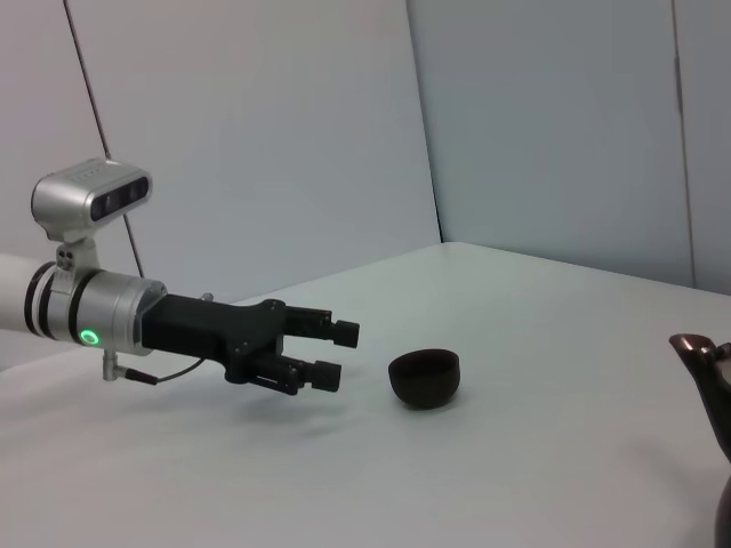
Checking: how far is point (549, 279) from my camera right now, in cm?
About 72.8 centimeters from the camera.

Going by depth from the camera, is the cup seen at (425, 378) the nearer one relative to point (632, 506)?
no

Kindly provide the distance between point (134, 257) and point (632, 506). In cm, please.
It comes to 62.5 centimeters.

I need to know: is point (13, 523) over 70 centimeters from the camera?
no

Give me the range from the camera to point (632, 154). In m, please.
Depth: 0.668 meters.

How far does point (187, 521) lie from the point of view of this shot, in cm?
It's 39.9 centimeters away.

